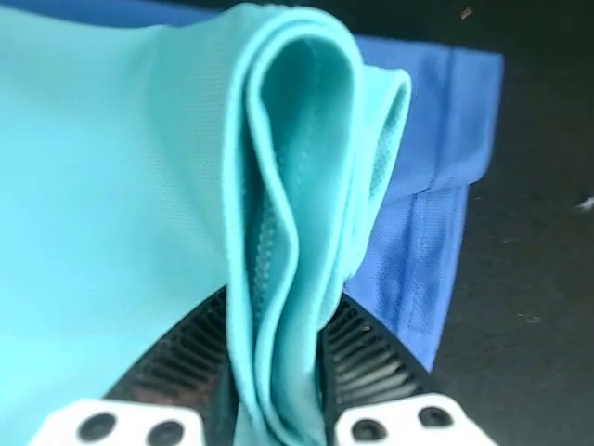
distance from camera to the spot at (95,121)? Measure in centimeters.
~15.7 cm
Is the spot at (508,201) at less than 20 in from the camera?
yes
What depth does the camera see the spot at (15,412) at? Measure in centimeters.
~16.4 cm
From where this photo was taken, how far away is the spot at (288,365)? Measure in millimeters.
~101 mm
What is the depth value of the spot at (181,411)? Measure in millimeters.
~76 mm
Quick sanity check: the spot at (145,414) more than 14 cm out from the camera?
no
